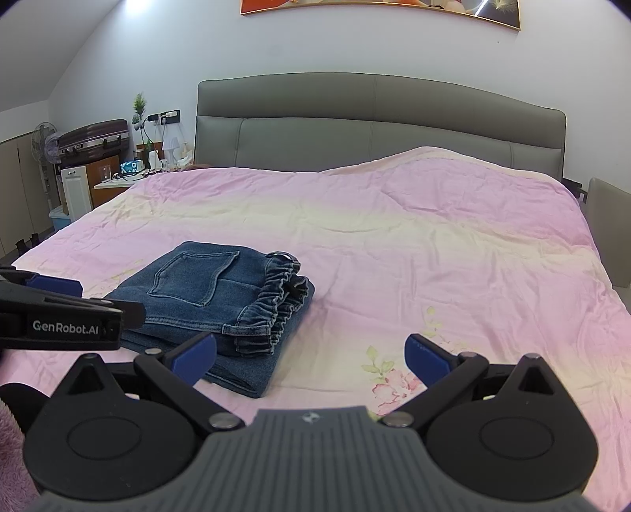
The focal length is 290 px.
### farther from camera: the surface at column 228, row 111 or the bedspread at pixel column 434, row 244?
the surface at column 228, row 111

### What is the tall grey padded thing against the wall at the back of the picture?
A headboard

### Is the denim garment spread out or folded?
Folded

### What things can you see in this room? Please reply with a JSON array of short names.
["bed", "grey headboard", "pink and yellow bedspread", "denim garment", "framed picture", "suitcase", "fan", "green plant", "power strip", "cabinet", "robot gripper"]

